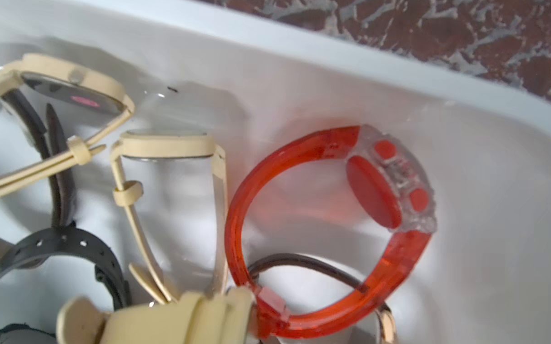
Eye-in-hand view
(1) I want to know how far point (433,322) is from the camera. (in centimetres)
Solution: 13.6
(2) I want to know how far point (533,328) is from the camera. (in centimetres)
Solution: 9.9
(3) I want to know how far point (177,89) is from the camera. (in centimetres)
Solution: 12.1
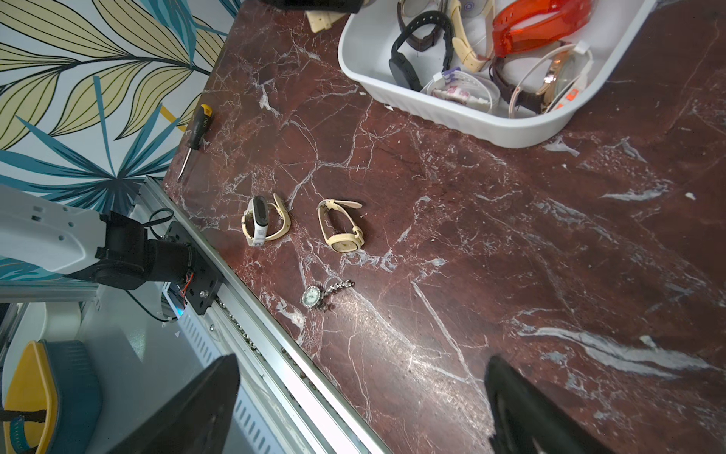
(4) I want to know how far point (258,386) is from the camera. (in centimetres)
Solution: 33.2
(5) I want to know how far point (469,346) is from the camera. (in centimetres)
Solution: 23.0
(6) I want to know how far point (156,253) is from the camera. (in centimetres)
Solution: 39.1
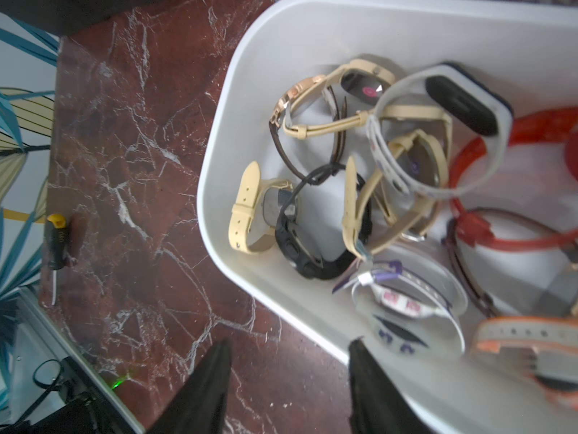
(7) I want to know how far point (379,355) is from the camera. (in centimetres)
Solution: 13.7
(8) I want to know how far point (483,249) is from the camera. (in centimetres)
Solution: 15.3
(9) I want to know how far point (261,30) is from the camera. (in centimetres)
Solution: 14.3
